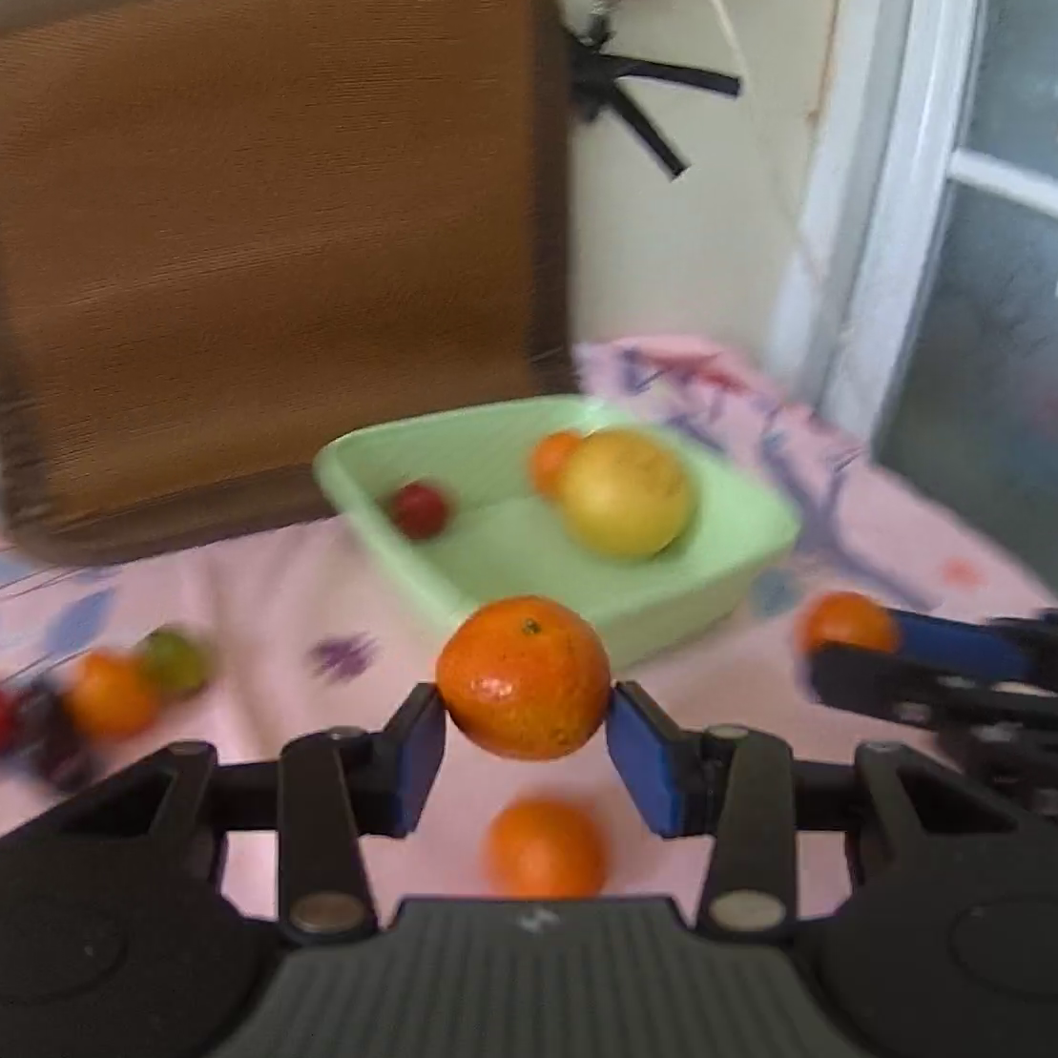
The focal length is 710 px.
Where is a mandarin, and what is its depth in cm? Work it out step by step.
Position in the image: (525, 675)
Opposite edges: (464, 623), (591, 737)
Apparent size = sqrt((591 - 464)**2 + (737 - 623)**2) = 171 px
True size ~ 3.5 cm
Distance from the camera = focal length * true size / apparent size = 710 * 3.5 / 171 = 14.5 cm
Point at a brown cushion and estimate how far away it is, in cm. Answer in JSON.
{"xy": [253, 241], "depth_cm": 35.2}
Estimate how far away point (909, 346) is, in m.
0.530
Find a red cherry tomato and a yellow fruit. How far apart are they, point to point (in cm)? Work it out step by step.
Red cherry tomato: pixel (420, 508), depth ~ 33.8 cm
Yellow fruit: pixel (625, 494), depth ~ 31.8 cm
Gap across the image ~ 9.6 cm
Depth gap = 33.8 - 31.8 = 2.0 cm
Total distance = sqrt(gap across the image**2 + depth gap**2) = sqrt(9.6**2 + 2.0**2) = 9.8 cm
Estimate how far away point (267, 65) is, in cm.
30.0
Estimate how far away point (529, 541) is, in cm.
36.7
